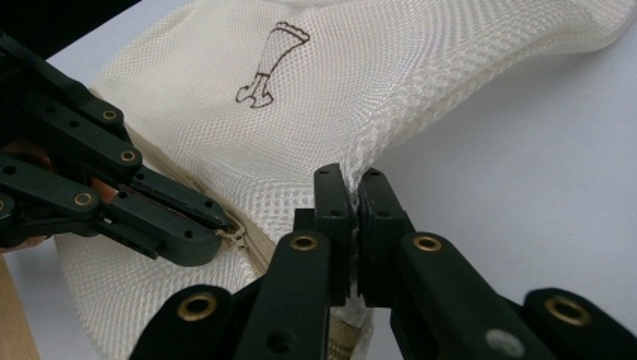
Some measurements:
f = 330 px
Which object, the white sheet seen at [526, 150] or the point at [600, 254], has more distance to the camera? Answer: the white sheet seen at [526, 150]
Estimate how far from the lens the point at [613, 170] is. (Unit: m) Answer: approx. 0.156 m
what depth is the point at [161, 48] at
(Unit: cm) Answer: approx. 29.0 cm
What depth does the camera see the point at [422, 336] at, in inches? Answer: approx. 2.5 in
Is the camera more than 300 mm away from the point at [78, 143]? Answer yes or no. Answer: no
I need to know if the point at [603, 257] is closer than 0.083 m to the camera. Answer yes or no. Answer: no
